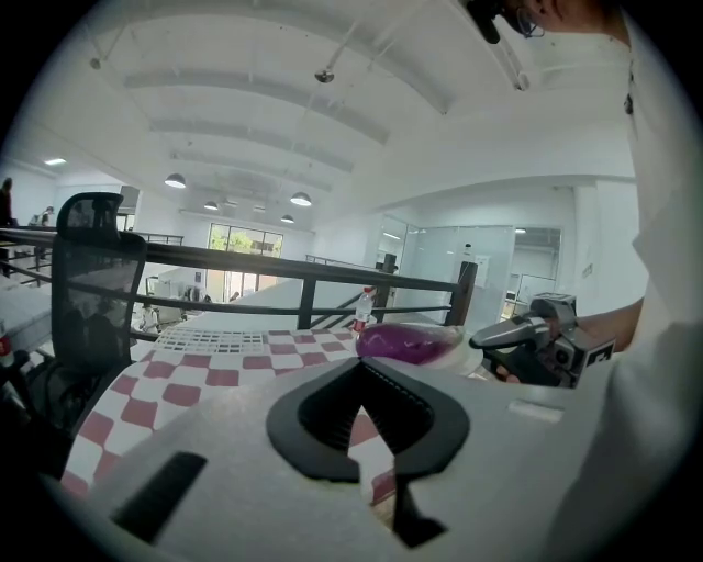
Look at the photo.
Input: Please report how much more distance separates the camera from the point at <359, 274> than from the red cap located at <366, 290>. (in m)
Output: 0.19 m.
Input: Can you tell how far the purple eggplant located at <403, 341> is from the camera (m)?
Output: 0.14 m.
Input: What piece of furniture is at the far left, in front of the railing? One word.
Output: Chair
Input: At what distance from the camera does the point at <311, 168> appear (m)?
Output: 4.24 m.
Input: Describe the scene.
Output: A gripper is held over a table with a checked cloth, where a purple object, a bottle and a white rack sit. A person in a white top stands at the right holding a device. Behind a dark railing is a bright white interior with hanging lamps, large windows and glass partitions.
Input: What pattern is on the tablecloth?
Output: Red and white checks
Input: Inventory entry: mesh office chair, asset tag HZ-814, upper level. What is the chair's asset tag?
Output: The chair's asset tag is HZ-814.
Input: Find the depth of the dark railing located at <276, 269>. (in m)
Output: 0.69 m.
